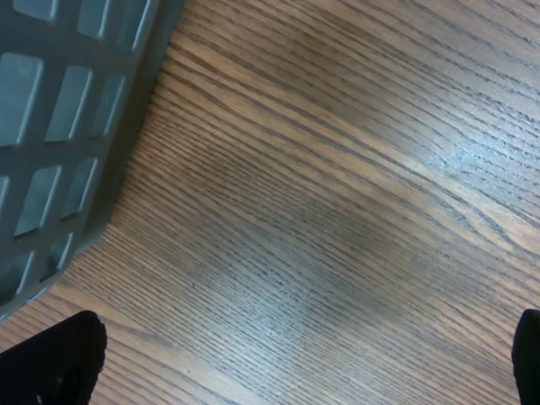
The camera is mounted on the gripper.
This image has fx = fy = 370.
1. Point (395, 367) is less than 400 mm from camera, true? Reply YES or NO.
YES.
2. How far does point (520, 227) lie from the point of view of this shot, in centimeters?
Point (520, 227) sits about 16.6 cm away.
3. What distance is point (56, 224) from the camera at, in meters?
I'd say 0.162 m.
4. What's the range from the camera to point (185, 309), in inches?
Approximately 8.6 in.
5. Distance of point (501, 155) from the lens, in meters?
Depth: 0.163 m.
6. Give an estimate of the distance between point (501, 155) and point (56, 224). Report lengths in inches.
Estimated: 8.0 in.
